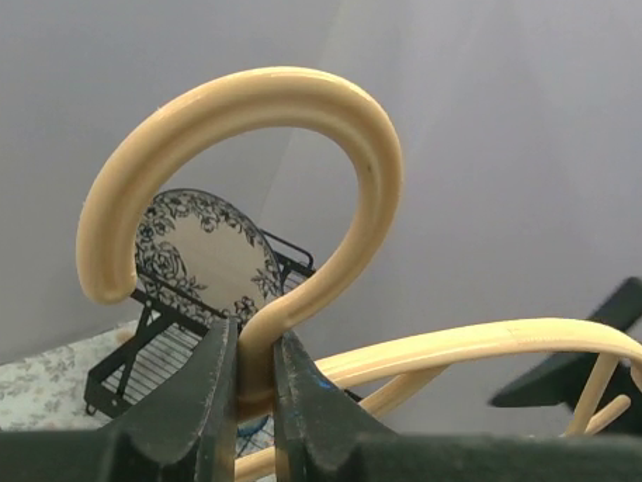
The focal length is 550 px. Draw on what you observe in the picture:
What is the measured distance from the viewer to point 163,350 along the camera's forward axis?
0.951 metres

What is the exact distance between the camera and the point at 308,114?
98 mm

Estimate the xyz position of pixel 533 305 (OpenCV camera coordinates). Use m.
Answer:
(0.304, 0.095, 0.828)

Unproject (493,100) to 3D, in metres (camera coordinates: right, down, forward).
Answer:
(0.241, -0.197, 0.816)

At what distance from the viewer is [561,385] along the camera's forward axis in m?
0.363

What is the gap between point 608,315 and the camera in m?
0.368

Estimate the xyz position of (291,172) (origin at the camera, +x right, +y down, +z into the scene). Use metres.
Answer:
(-0.059, -0.131, 1.069)

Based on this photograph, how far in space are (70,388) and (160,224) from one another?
336 mm

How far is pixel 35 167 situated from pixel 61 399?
347mm

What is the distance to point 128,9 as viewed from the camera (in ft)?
2.236

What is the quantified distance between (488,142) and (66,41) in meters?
0.585

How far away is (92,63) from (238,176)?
375 mm

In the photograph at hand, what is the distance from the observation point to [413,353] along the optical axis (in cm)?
16.5

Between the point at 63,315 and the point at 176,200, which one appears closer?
the point at 176,200

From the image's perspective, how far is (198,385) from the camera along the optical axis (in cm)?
9.4

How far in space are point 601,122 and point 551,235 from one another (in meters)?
0.157

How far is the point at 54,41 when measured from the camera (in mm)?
631

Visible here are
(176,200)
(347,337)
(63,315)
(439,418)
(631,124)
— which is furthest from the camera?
(347,337)

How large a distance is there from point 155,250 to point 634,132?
0.614m

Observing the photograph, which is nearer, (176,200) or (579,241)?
(176,200)

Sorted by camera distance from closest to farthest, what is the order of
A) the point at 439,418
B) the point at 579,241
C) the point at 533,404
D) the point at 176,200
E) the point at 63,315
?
the point at 533,404, the point at 176,200, the point at 579,241, the point at 63,315, the point at 439,418

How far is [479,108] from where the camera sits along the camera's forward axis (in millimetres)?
831
